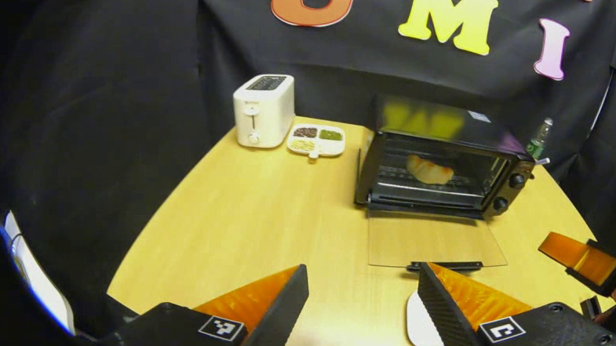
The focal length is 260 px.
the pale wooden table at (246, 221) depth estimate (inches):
16.9
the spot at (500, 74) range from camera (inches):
24.9
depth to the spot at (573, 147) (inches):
24.2
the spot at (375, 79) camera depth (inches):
29.6
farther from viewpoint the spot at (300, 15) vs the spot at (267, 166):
spot at (300, 15)
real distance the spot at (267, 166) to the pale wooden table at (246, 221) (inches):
6.9
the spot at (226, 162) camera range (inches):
22.3
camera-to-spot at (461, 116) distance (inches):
17.0
